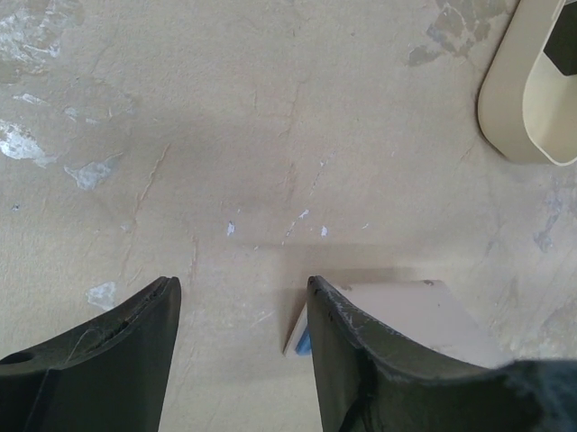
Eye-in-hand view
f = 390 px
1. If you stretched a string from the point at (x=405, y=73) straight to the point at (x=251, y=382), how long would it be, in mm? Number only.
252
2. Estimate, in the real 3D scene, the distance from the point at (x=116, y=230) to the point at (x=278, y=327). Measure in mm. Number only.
130
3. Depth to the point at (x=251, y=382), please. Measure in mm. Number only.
272
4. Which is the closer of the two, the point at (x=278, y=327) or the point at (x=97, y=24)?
point at (x=97, y=24)
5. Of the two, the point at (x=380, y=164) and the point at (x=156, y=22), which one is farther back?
point at (x=380, y=164)
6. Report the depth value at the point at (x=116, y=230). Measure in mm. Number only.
213
